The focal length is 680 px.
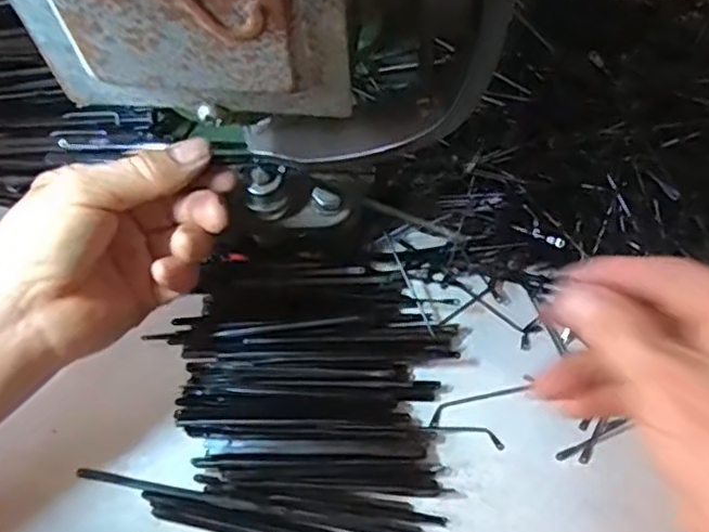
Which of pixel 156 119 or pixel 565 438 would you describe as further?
pixel 156 119

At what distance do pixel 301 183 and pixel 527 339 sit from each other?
0.134m

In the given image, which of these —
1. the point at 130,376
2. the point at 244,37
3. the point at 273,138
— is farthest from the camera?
the point at 130,376

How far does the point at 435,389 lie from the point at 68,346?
16.4 centimetres

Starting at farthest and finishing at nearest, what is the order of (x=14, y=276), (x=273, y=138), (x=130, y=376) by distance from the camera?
(x=130, y=376) → (x=273, y=138) → (x=14, y=276)

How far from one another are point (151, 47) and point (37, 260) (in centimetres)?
10.6

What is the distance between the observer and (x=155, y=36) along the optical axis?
0.185 metres

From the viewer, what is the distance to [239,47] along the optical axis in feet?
0.612

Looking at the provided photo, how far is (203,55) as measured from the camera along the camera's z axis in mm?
190

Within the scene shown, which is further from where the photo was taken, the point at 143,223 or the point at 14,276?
the point at 143,223

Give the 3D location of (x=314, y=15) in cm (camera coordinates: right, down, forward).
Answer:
(-1.0, -6.4, 18.1)

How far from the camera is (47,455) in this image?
0.324 metres

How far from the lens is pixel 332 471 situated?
0.311 meters

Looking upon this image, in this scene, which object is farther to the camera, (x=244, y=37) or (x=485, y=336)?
(x=485, y=336)

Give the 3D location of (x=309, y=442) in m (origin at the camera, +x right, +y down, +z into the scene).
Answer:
(-0.021, 0.083, 0.314)

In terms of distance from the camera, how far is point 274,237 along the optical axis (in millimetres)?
355

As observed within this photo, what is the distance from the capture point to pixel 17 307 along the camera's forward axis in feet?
0.822

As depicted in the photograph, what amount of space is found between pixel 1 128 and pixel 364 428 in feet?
0.781

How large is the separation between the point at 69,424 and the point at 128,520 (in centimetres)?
5.6

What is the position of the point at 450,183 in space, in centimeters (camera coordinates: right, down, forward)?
(5.0, -4.2, 35.4)

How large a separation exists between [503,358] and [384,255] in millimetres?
80

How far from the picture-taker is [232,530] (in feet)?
1.002

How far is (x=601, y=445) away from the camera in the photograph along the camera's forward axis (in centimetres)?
31.2
